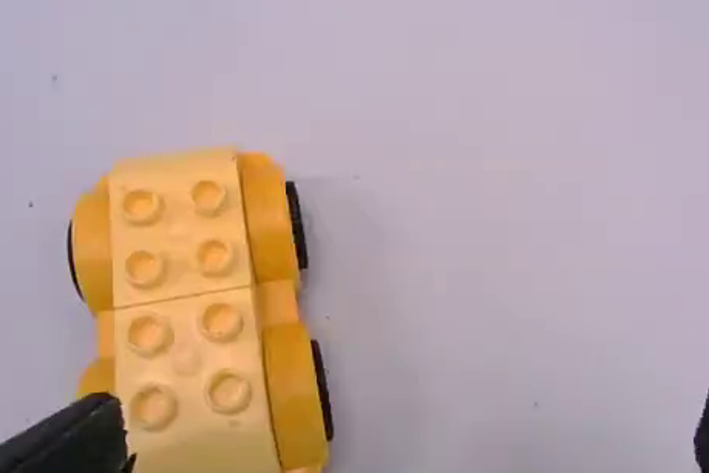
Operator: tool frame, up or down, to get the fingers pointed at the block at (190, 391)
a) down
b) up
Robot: a
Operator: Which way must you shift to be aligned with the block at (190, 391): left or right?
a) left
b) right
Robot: a
